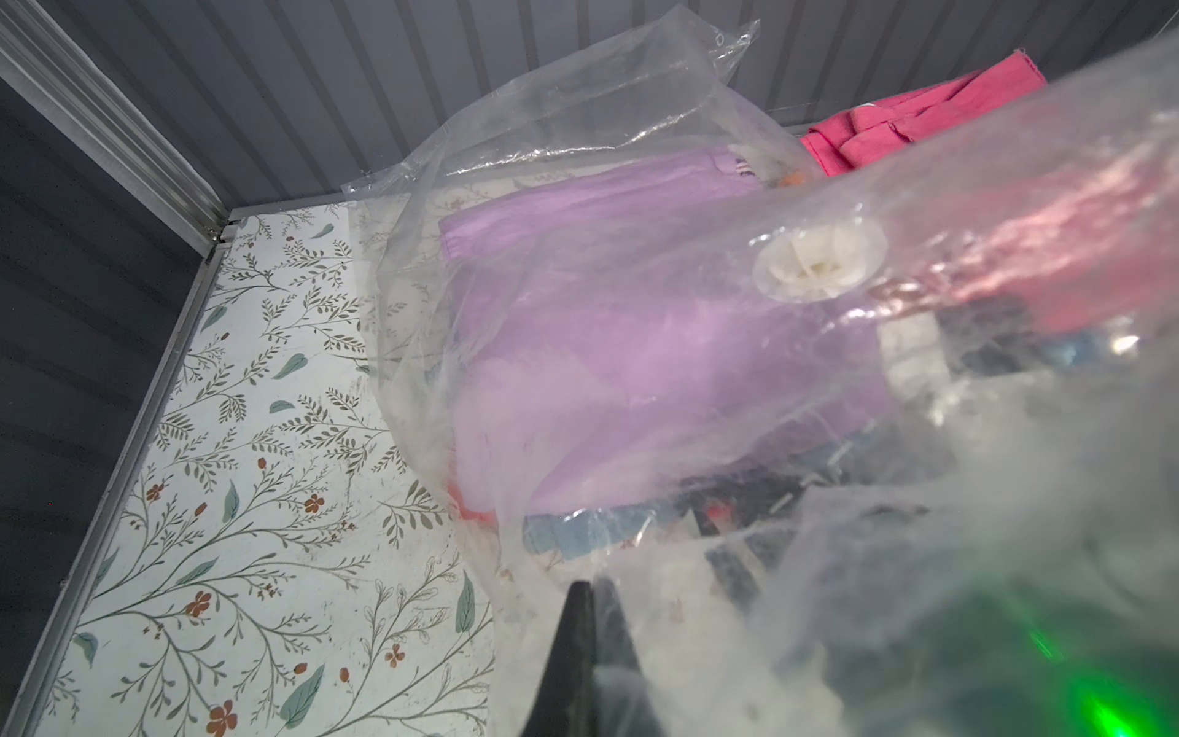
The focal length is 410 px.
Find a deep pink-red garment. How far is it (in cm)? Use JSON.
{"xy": [869, 131], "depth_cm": 37.2}
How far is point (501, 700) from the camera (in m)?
0.251
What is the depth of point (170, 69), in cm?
39.7
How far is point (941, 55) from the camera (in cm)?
48.6
